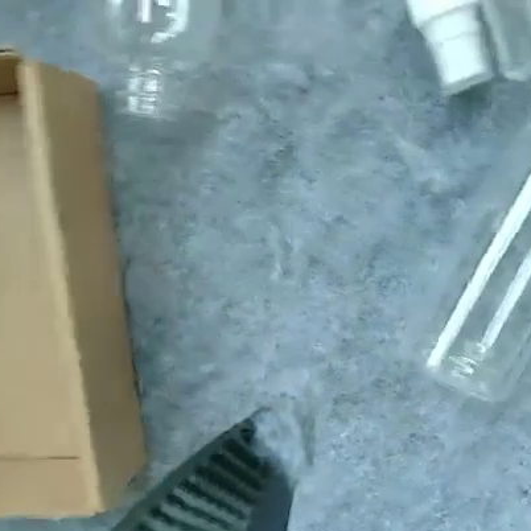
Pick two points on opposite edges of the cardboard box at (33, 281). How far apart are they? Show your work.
True size ≈ 15.5 cm
Edge pixels: (33, 61), (33, 515)
Size in pixels = 515 - 61 = 454 px
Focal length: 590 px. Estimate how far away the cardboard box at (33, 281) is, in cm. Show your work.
Distance = focal length × true size / size in pixels = 590 × 15.5 / 454 = 20.1 cm
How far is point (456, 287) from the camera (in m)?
0.22
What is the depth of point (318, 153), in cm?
21.9
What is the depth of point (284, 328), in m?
0.23
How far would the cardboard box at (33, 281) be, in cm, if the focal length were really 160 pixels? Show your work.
Distance = focal length × true size / size in pixels = 160 × 15.5 / 454 = 5.5 cm
